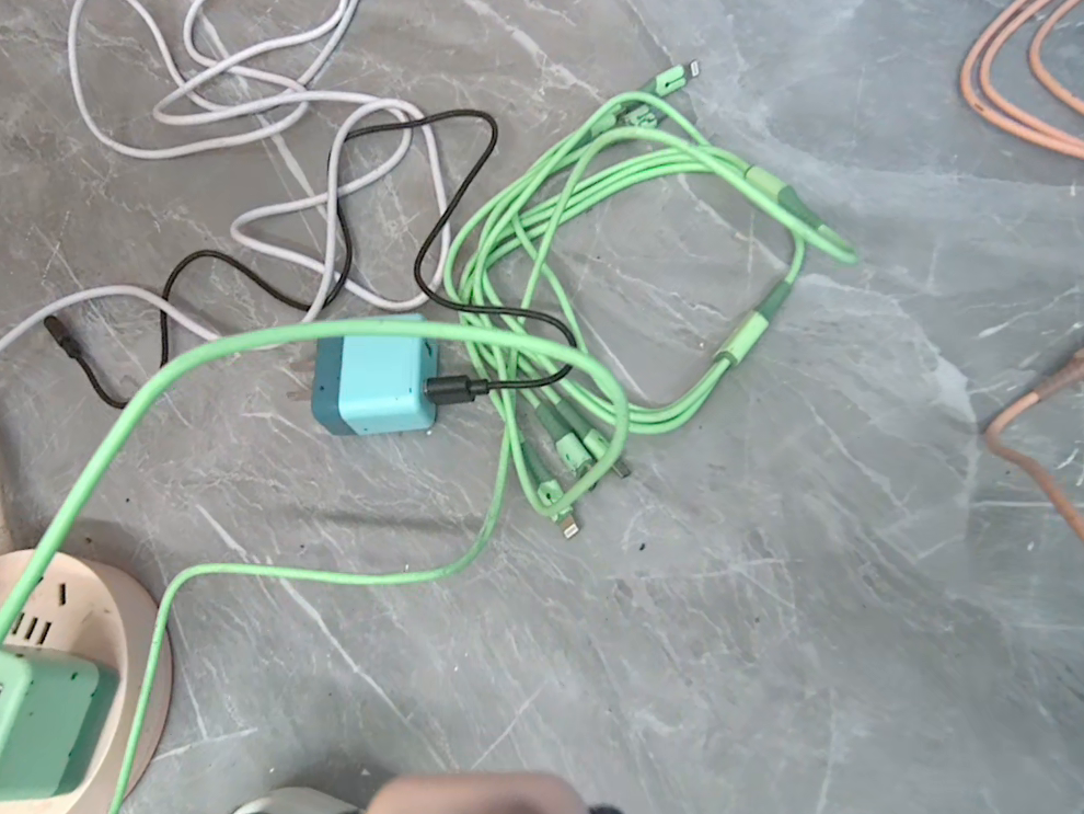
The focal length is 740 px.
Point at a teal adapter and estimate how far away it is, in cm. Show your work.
Location: (370, 374)
Edges: (314, 385), (425, 385)
Size in pixels = 425 - 314 = 111 px
Real size: about 4.4 cm
Depth = focal length * real size / size in pixels = 740 * 4.4 / 111 = 29.3 cm
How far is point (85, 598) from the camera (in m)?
0.277
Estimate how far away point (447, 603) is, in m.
0.281
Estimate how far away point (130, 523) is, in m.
0.317
